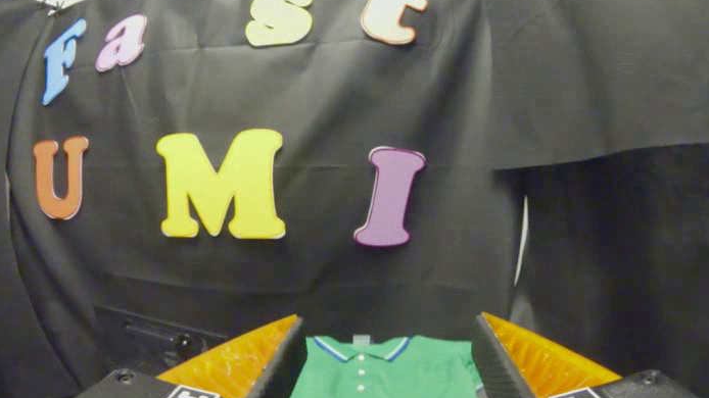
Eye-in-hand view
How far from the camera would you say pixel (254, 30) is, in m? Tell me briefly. 0.799m or so.
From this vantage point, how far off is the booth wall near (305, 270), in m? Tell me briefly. I'd say 0.861m.
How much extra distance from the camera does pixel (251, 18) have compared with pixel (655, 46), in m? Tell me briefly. Estimated 0.573m.
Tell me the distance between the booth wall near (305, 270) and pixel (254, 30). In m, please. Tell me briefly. Best guess: 0.774m.
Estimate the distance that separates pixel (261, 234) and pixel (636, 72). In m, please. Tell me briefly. 0.849m
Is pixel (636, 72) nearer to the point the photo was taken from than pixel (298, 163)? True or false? True.
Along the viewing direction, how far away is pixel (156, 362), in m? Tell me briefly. Depth: 0.517m.
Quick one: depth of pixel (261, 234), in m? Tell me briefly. About 0.829m from the camera.
